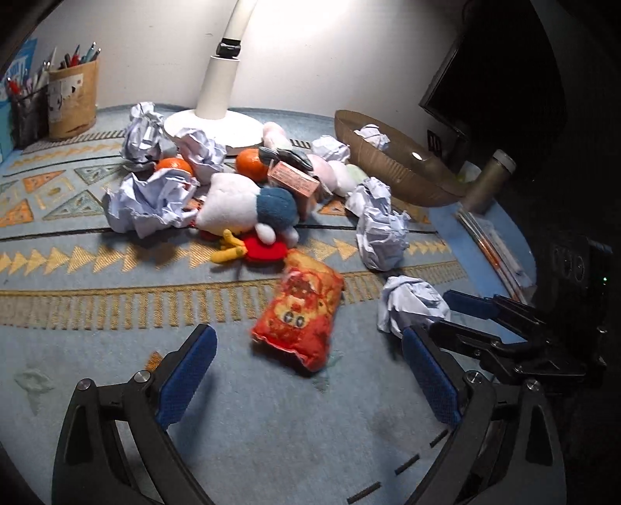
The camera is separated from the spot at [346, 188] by twenty-eight centimetres.
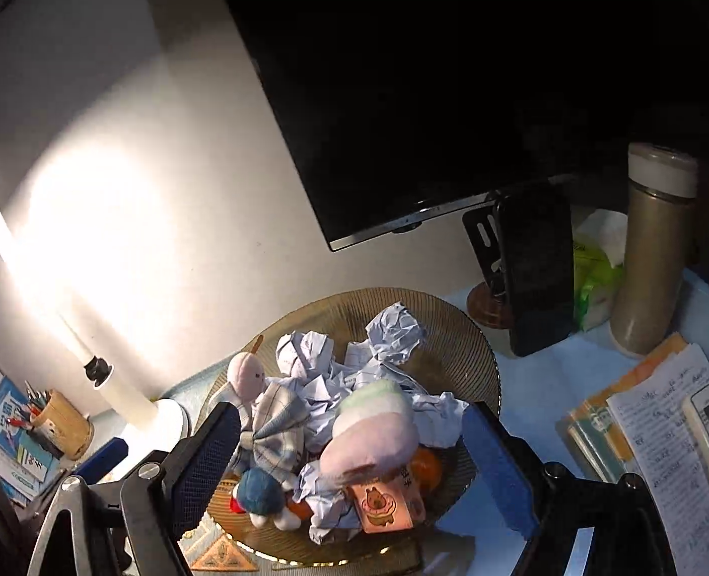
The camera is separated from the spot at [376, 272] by thirty-seven centimetres.
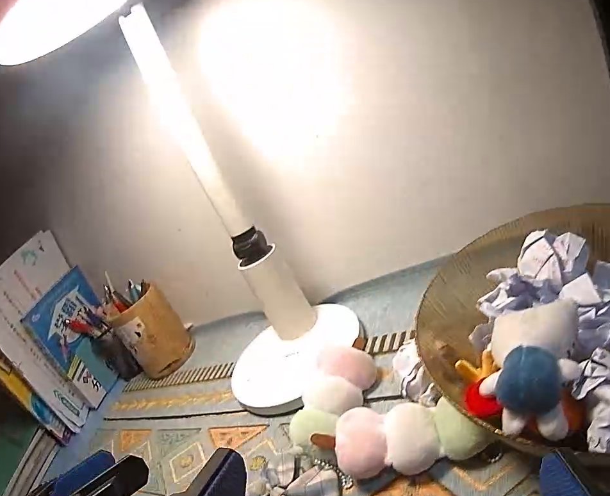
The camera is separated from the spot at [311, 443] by twenty-six centimetres.
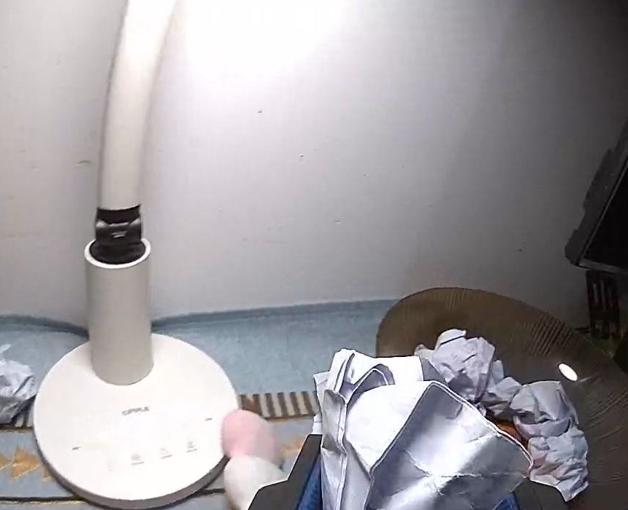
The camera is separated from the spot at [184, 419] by twenty-nine centimetres.
